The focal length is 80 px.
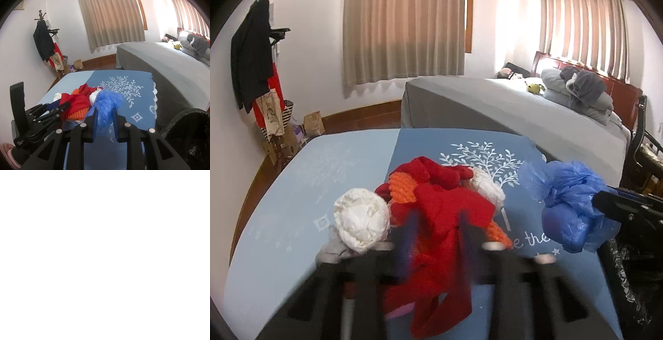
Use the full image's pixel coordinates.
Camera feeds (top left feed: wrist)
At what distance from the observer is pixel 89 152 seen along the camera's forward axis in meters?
0.151

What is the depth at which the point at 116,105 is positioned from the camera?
134mm

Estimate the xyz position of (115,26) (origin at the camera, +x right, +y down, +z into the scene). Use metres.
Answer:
(0.247, -1.536, 1.540)

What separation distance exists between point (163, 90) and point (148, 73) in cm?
23.3

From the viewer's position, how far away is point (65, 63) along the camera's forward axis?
1.565 metres

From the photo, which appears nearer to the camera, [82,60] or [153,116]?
[153,116]

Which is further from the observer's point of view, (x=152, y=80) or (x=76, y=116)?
(x=152, y=80)

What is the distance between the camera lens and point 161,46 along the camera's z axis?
3.335 ft

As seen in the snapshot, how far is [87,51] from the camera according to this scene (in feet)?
6.356

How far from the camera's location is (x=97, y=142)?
17.1 centimetres

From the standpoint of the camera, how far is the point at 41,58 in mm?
1094

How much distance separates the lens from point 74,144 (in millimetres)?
49

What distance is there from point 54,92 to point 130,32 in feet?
7.008

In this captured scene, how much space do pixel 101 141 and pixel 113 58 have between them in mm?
2188

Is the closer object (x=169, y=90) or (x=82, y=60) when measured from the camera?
(x=169, y=90)

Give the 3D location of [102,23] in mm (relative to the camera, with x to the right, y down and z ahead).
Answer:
(-72, -1604, 1469)

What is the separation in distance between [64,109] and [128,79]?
0.289 m
